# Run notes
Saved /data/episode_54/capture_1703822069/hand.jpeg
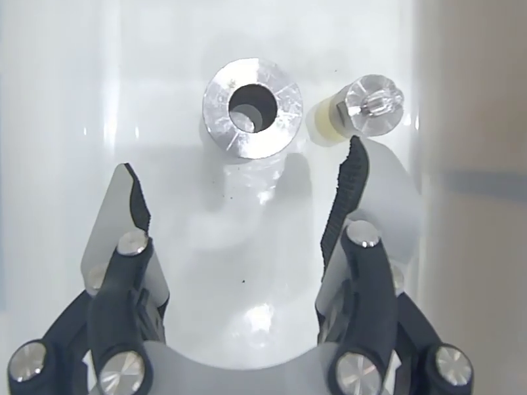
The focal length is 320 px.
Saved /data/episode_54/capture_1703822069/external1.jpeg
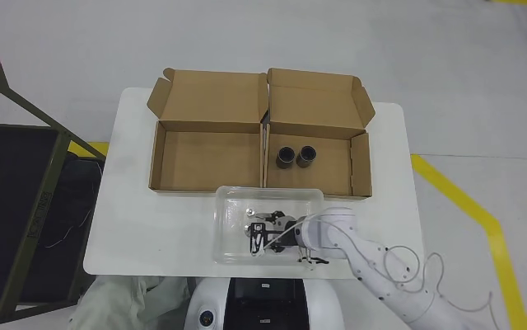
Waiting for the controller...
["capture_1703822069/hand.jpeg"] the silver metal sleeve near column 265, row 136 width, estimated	3.8 cm
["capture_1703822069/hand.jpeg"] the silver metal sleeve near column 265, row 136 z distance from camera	11.8 cm
